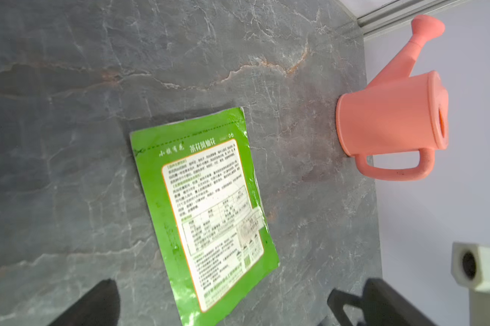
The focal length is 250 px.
- Left or right: where is the green packet at (193, 158) relative to the jaws?
[1] right
[2] left
- [2] left
- Would a 3 inches advance of the TCP along its approach vector fall short of the green packet at (193, 158)?
[1] Yes
[2] No
- [1] Yes
